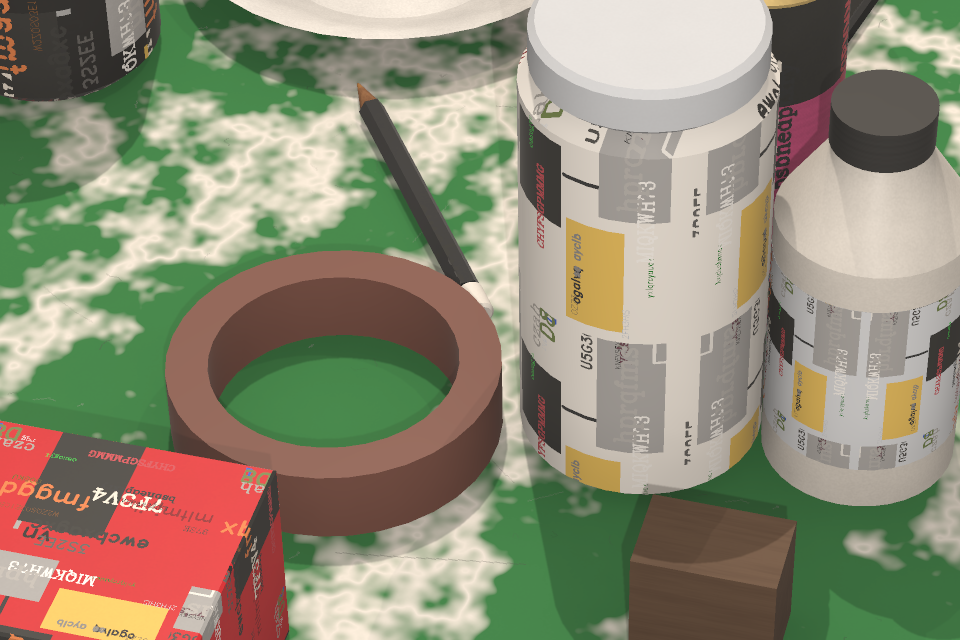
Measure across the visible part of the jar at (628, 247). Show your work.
Actual size ≈ 7.2 cm
Endpoints: (518, 247), (770, 247)
Size in the image = 770 − 518 = 252 px
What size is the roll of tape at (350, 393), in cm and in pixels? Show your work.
Actual size ≈ 10.0 cm
Endpoints: (167, 397), (501, 390)
Size in the image = √((501 − 167)² + (397 − 390)²) = 334 px
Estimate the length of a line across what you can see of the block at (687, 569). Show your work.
Actual size ≈ 4.7 cm
Endpoints: (630, 566), (792, 577)
Size in the image = √((792 − 630)² + (577 − 566)²) = 162 px
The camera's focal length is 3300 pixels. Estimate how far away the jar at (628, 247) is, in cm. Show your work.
Depth = focal length × actual size ÷ size in the image = 3300 × 7.2 ÷ 252 = 94.3 cm
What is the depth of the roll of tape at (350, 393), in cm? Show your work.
Depth = focal length × actual size ÷ size in the image = 3300 × 10.0 ÷ 334 = 98.8 cm
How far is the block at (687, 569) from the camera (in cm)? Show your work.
Depth = focal length × actual size ÷ size in the image = 3300 × 4.7 ÷ 162 = 95.7 cm
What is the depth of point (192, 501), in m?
0.89
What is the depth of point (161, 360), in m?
1.03
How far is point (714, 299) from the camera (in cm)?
93.1
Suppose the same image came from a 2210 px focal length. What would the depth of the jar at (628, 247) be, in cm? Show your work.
Depth = focal length × actual size ÷ size in the image = 2210 × 7.2 ÷ 252 = 63.1 cm
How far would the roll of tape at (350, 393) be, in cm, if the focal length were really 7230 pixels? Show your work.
Depth = focal length × actual size ÷ size in the image = 7230 × 10.0 ÷ 334 = 216.5 cm
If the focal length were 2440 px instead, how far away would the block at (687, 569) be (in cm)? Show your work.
Depth = focal length × actual size ÷ size in the image = 2440 × 4.7 ÷ 162 = 70.8 cm
